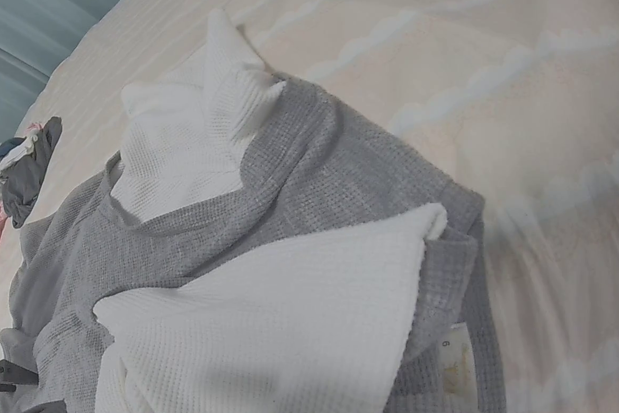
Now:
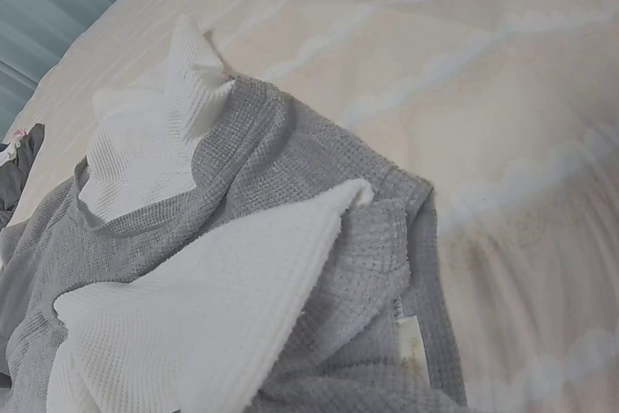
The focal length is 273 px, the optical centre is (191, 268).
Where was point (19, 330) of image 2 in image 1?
[49, 328]
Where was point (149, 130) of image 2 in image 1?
[187, 126]
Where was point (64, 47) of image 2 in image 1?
[75, 39]
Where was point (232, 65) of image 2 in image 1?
[270, 62]
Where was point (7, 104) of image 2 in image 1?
[16, 96]
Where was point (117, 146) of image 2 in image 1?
[152, 142]
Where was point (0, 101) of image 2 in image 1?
[9, 94]
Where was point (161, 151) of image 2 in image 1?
[199, 148]
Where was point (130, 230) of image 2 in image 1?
[170, 230]
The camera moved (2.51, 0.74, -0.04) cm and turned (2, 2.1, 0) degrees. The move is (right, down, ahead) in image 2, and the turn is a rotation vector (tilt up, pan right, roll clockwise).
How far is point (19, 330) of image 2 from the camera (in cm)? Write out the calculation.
Same point in image 1: (49, 328)
Lens distortion: too large to triangulate
Depth ≈ 26.5 cm
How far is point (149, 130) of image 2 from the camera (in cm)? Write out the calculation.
Same point in image 1: (187, 126)
Lens distortion: too large to triangulate
Depth ≈ 22.5 cm
